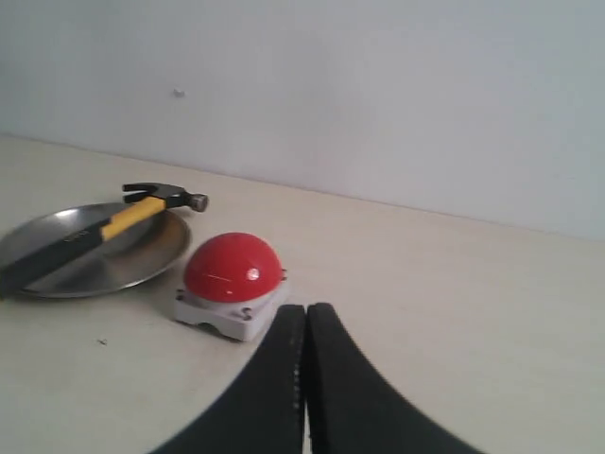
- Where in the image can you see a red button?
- (233,268)
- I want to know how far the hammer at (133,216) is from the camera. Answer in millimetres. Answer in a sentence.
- The hammer at (133,216) sits about 516 mm away.
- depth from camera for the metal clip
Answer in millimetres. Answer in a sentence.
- I don't see the metal clip anywhere in the frame.
